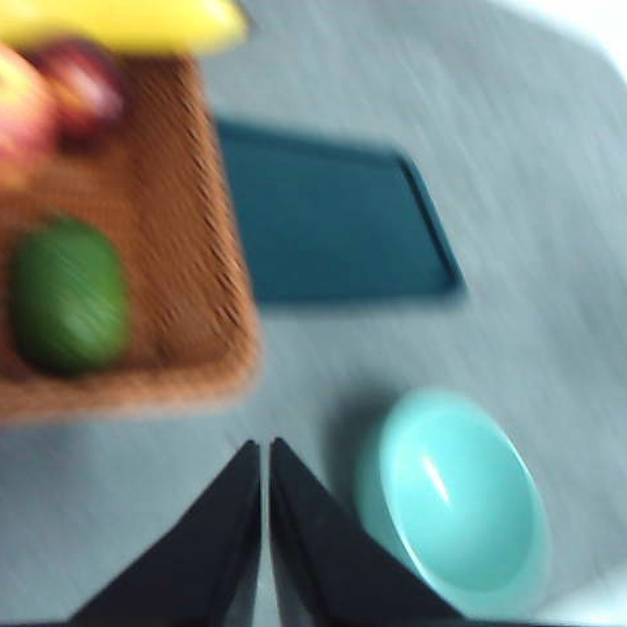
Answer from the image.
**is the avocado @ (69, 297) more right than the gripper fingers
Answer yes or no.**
no

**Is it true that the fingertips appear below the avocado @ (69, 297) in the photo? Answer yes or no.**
yes

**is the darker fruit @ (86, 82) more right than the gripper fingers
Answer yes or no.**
no

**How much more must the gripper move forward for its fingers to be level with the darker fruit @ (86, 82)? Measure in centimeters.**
roughly 23.7 cm

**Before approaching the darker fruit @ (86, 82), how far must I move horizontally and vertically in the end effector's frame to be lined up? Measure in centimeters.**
left by 9.7 cm / up by 7.5 cm

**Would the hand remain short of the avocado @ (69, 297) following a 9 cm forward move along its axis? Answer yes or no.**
yes

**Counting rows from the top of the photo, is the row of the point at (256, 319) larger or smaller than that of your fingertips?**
smaller

